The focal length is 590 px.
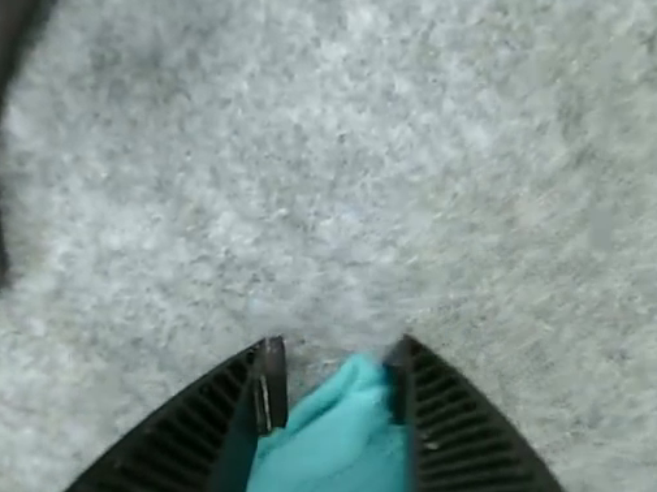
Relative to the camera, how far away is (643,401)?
0.15 m

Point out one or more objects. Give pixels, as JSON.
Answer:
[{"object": "limp teal cartoon-print shirt", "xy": [335, 478]}]

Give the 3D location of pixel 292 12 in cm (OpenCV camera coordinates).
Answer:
(-0.8, -4.8, 12.4)

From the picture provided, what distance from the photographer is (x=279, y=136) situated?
13.0 cm

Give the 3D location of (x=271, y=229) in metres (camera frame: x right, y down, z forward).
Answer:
(-0.013, -0.004, 0.135)

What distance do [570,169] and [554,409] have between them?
2.30 inches

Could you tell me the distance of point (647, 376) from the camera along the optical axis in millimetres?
149

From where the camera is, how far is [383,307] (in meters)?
0.14

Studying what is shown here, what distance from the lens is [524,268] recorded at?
0.14 metres

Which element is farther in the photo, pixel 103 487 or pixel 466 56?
pixel 466 56

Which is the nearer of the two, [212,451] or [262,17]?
[212,451]

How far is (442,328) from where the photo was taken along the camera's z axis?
141mm

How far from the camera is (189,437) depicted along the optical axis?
0.10 metres

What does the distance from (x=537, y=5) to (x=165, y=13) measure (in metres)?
0.08

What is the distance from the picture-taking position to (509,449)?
94mm

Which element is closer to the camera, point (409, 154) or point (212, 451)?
point (212, 451)

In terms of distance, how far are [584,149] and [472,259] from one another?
3.4 cm
